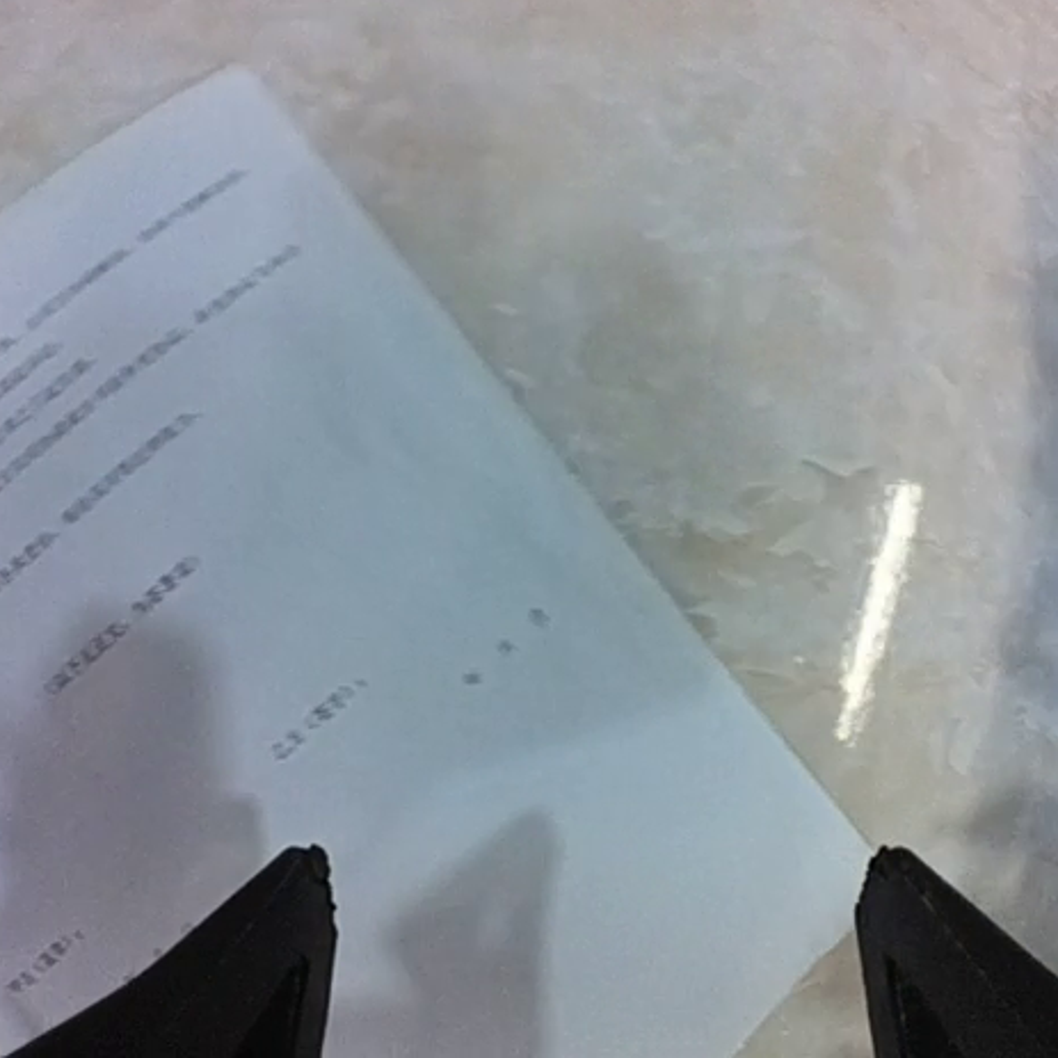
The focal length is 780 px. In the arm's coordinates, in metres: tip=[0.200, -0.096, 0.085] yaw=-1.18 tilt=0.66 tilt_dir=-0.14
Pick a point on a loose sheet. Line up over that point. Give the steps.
Loose sheet: at (590, 976)
Where the gripper would land: (464, 768)
Error right in the image ≈ 0.031 m
Error up in the image ≈ -0.059 m
Image right, in the arm's axes = (cos(yaw), sin(yaw)) = (cos(-1.18), sin(-1.18)) = (0.381, -0.925)
Image up, in the arm's axes = (-sin(yaw), cos(yaw)) = (0.925, 0.381)
Move = error right × image right + error up × image up = 0.031 × (0.381, -0.925) + (-0.059) × (0.925, 0.381) = (-0.043, -0.051) m
New position = tip + move = (0.200, -0.096) + (-0.043, -0.051) = (0.157, -0.147) m
Distance to move = √((-0.043)² + (-0.051)²) = 0.067 m
Lined up to begin with (within 0.02 m)? 0.067 ≥ 0.02, so no
